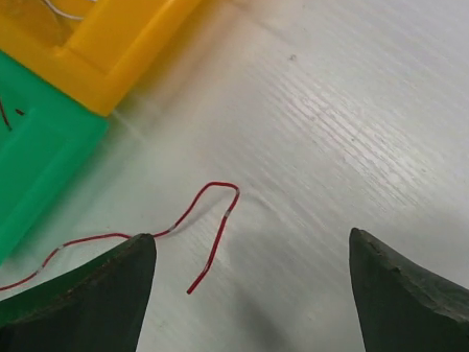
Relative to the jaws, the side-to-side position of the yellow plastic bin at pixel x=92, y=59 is 62 mm to the left.
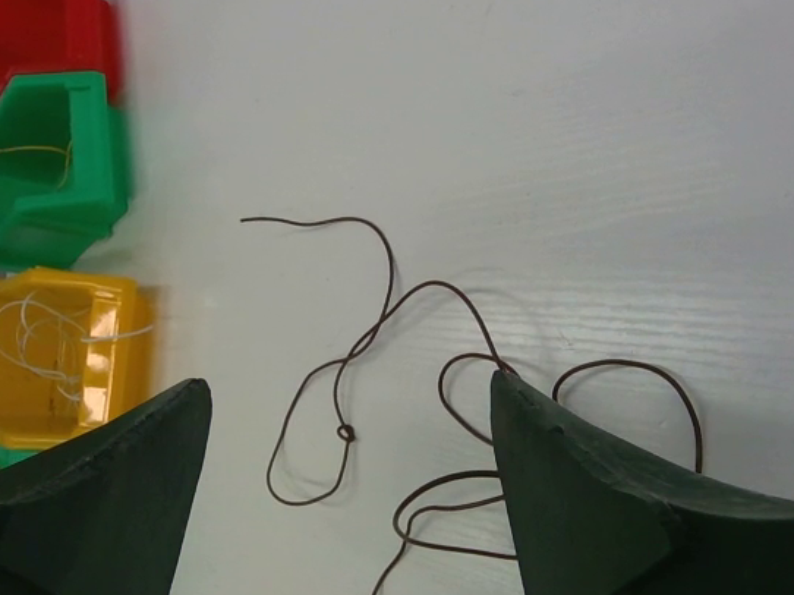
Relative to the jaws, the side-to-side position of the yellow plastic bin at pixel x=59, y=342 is 264 mm to the left.
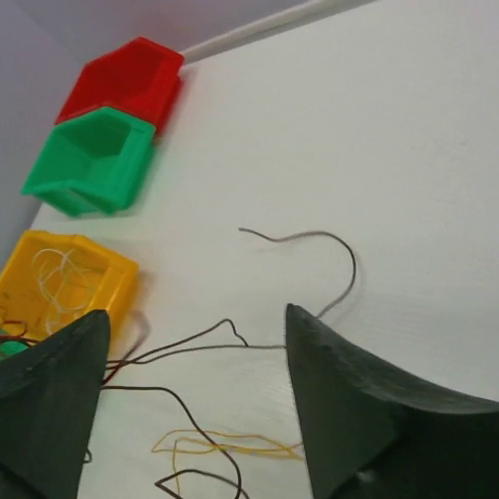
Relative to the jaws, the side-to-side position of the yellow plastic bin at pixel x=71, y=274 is 173 mm to the left.
